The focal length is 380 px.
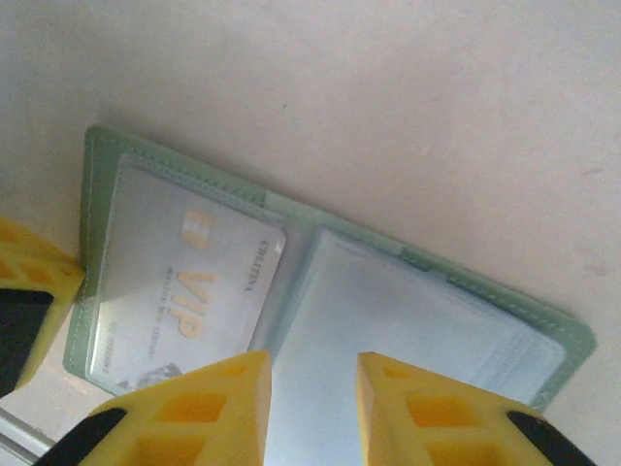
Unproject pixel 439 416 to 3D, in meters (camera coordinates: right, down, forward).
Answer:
(0.025, 0.035, 0.072)

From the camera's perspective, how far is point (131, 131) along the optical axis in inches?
4.71

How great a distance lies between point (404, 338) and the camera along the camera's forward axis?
4.77 inches

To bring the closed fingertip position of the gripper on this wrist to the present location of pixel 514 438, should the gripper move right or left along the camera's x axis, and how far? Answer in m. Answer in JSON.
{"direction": "right", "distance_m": 0.030}

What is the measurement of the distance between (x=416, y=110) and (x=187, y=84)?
6.6 cm

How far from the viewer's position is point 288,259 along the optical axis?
0.121 m

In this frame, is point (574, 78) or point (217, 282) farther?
point (217, 282)

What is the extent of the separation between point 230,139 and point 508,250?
8.7cm

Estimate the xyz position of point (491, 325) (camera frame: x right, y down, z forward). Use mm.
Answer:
(55, 28, 114)

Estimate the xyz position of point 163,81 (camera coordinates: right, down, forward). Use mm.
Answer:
(-43, -45, 112)

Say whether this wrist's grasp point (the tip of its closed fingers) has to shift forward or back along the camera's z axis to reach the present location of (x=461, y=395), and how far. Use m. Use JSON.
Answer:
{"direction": "back", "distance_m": 0.025}

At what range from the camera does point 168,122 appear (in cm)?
11.6

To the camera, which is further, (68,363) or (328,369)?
(68,363)

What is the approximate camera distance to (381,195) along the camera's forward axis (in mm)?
109

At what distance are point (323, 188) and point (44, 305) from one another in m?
0.088

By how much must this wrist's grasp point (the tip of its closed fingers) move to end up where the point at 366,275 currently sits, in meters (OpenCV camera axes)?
(0.016, -0.021, 0.023)

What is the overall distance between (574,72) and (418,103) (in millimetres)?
37

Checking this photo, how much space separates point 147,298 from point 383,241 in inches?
3.44

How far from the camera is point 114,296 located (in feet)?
0.461

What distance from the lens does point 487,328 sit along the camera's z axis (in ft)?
0.376

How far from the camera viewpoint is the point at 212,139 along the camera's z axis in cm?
11.5

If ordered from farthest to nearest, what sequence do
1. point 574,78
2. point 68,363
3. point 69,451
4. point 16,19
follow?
point 68,363 > point 16,19 > point 574,78 > point 69,451

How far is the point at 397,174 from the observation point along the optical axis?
107mm

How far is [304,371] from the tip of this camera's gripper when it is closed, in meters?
0.042

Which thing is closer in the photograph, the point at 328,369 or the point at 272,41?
the point at 272,41

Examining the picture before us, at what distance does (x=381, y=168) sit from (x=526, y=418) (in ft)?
0.223

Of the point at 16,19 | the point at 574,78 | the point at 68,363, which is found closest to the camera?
the point at 574,78
